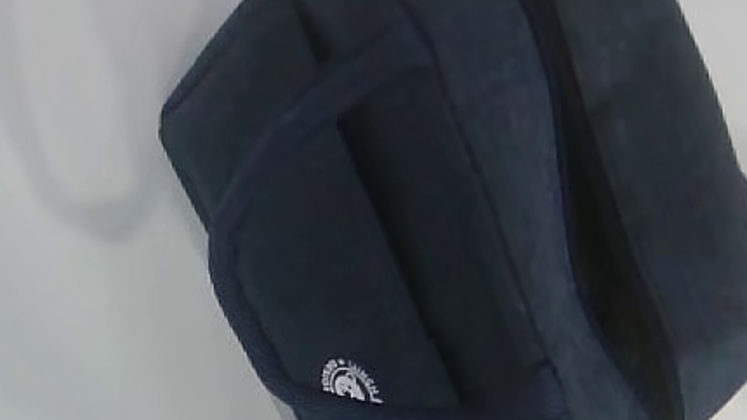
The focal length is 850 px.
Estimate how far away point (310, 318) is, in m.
0.35
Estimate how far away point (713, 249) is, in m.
0.31
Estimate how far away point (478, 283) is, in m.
0.28
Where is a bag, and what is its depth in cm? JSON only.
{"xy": [462, 245], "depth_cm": 27.7}
